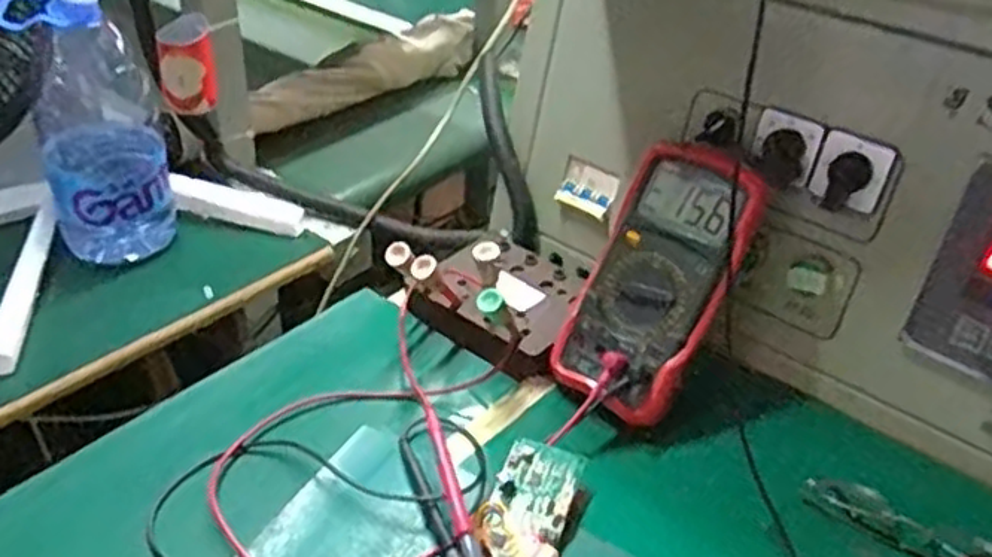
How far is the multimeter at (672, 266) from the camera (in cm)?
61.4
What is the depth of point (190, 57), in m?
0.815
